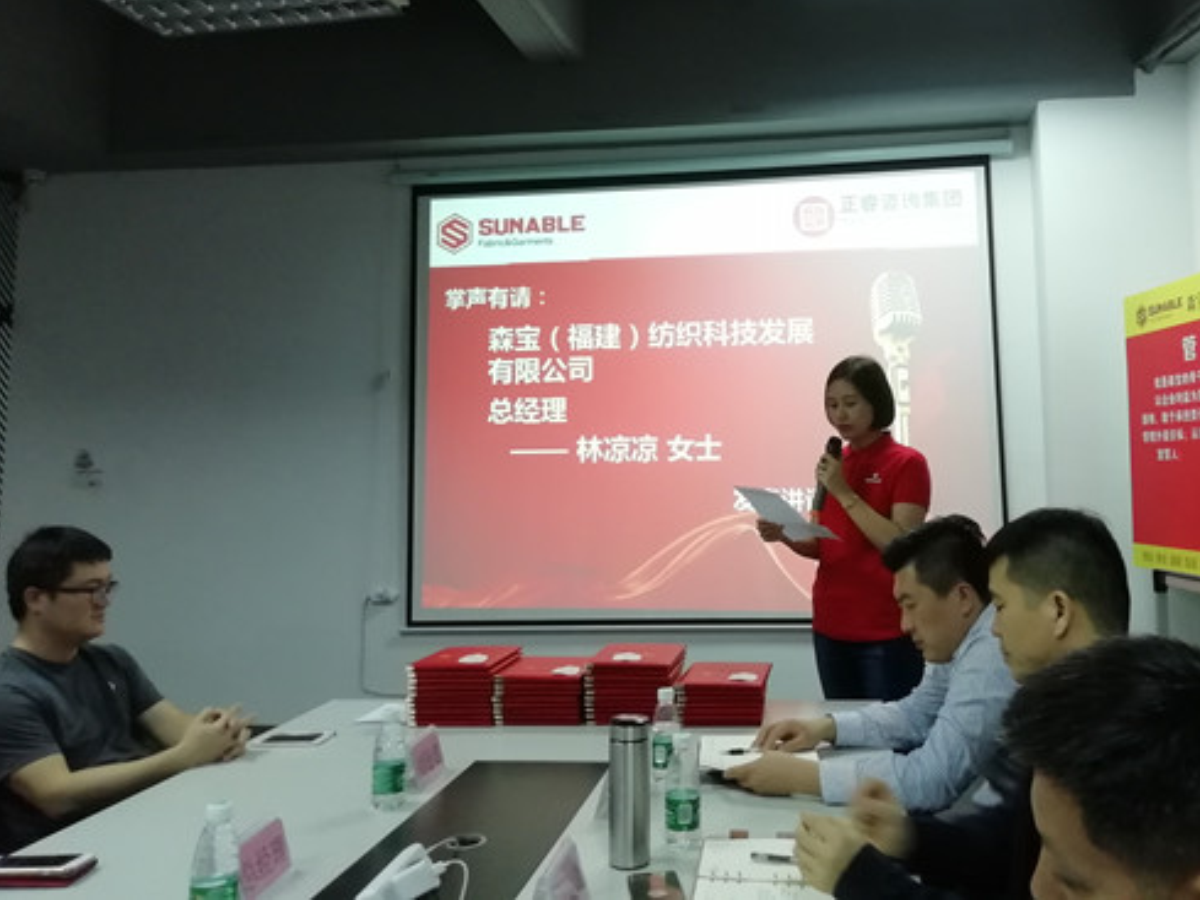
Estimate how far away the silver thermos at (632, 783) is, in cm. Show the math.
Opposite edges: (630, 714), (629, 871)
Real size across the line of sight ≈ 24.5 cm
Size in the image = sqrt((630 - 629)^2 + (871 - 714)^2) = 157 px
Focal length ≈ 1100 px
Distance from the camera = focal length * real size / size in the image = 1100 * 24.5 / 157 = 171.7 cm
